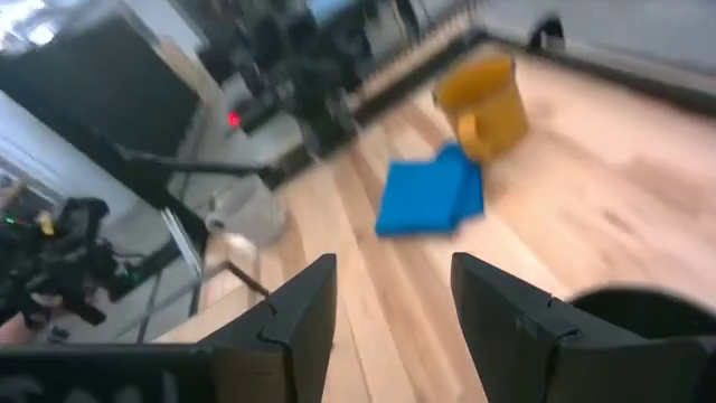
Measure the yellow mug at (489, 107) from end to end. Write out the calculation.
Actual span ≈ 14.2 cm
Edges: (464, 62), (511, 147)
Span in the image = √((511 - 464)² + (147 - 62)²) = 97 px
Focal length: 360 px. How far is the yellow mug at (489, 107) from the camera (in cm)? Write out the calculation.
Distance = focal length · actual span / span in the image = 360 · 14.2 / 97 = 52.7 cm
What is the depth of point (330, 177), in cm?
70.8
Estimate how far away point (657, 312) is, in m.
0.229
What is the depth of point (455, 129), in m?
0.489
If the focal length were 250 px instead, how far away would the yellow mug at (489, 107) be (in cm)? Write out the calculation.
Distance = focal length · actual span / span in the image = 250 · 14.2 / 97 = 36.6 cm
